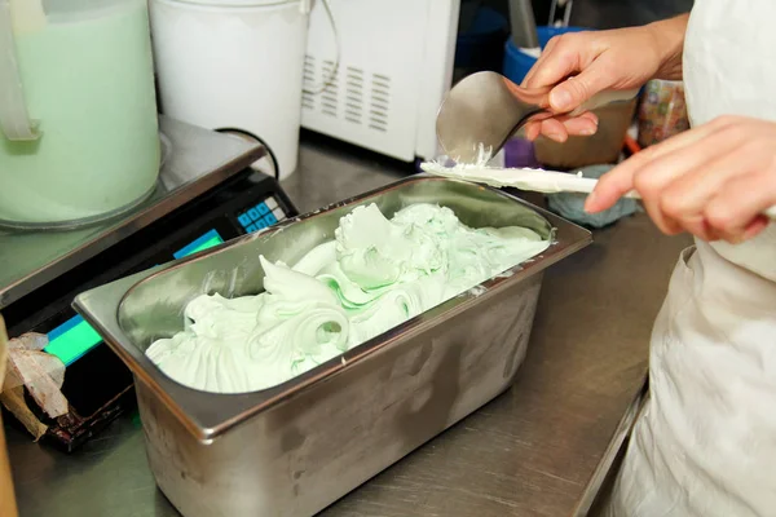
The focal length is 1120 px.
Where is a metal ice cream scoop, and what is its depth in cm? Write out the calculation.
Location: (498, 113)
Endpoints: (436, 126), (635, 89)
Apparent size = sqrt((635 - 436)**2 + (126 - 89)**2) = 202 px
Actual size ~ 18.5 cm
Distance = focal length * actual size / apparent size = 1120 * 18.5 / 202 = 102.6 cm
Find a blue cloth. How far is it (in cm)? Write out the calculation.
Location: (577, 203)
Endpoints: (547, 200), (640, 208)
Apparent size = sqrt((640 - 547)**2 + (208 - 200)**2) = 93 px
Actual size ~ 11.6 cm
Distance = focal length * actual size / apparent size = 1120 * 11.6 / 93 = 139.7 cm
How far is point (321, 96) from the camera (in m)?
1.44
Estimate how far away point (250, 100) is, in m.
1.28
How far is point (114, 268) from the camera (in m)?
1.02
